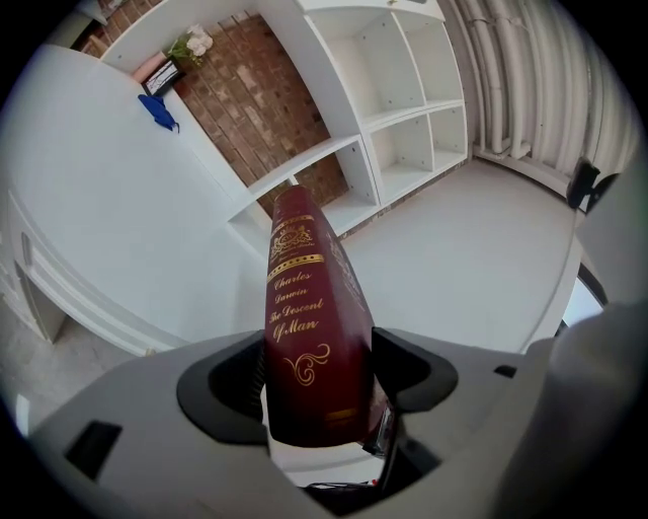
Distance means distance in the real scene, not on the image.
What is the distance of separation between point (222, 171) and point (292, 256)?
1.914 feet

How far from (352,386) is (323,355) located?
2.3 centimetres

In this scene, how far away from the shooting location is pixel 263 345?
3.39 inches

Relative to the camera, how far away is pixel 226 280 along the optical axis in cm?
29.6

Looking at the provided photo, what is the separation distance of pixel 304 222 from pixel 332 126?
0.552m

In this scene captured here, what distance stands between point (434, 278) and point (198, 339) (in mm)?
788

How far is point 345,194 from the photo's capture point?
67.1 centimetres

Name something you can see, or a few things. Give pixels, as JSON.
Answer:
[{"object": "white cubby shelf", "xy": [390, 110]}]

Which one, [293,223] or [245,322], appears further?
[245,322]

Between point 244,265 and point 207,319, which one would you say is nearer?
point 207,319

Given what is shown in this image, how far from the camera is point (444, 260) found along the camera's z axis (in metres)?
0.603

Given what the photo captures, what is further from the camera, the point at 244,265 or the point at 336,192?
the point at 336,192

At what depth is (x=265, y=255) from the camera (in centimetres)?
53.0

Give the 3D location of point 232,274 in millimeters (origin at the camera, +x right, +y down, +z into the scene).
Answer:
(-212, 39, 326)

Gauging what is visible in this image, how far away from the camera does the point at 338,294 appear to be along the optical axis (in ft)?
0.325

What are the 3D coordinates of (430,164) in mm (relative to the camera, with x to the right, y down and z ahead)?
(442, -382, 495)

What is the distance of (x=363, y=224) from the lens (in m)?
0.934

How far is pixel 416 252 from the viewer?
0.691 metres
